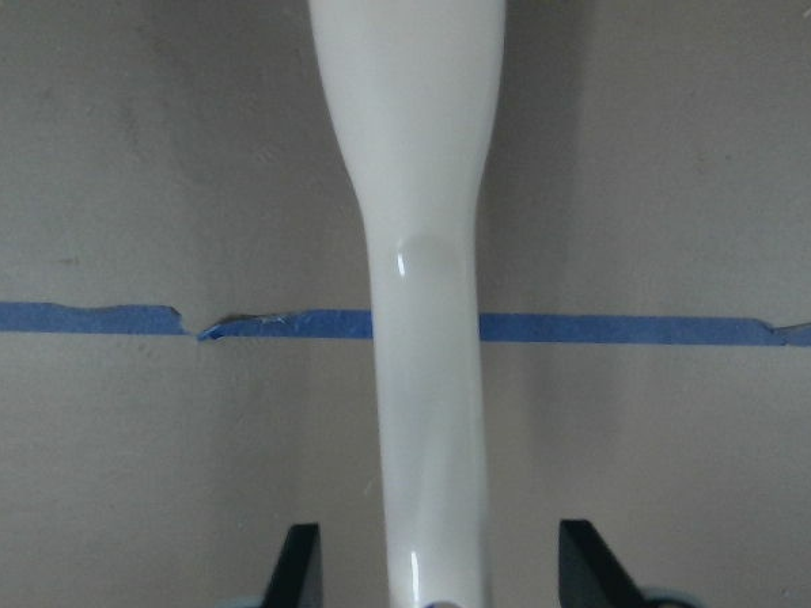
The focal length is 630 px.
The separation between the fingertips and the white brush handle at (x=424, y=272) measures 7.5 cm.
